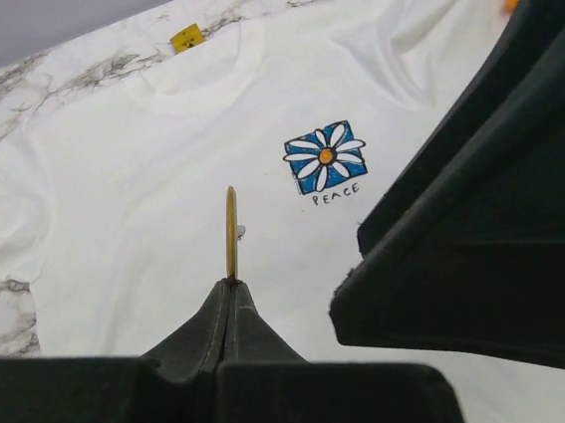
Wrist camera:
[request] Need depth of the flower emblem @ [324, 158] from the camera.
[reply] 16.5 inches
[request] The flower emblem @ [324, 158] less wide than 6 inches? True or false?
[reply] True
